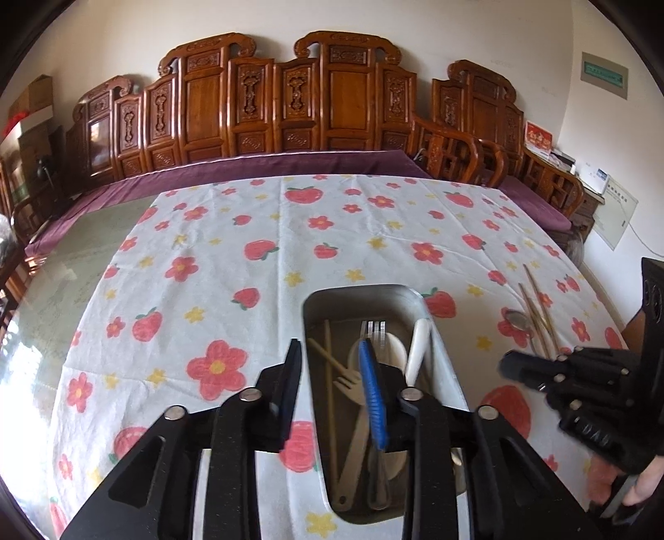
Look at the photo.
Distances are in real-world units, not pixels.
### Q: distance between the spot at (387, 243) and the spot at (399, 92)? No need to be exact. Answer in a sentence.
The distance is about 108 cm.

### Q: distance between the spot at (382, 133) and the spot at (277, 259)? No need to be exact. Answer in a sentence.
The distance is about 106 cm.

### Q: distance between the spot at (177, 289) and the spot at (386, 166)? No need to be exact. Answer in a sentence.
The distance is about 93 cm.

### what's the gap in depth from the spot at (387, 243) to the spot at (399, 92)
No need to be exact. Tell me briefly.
57 cm.

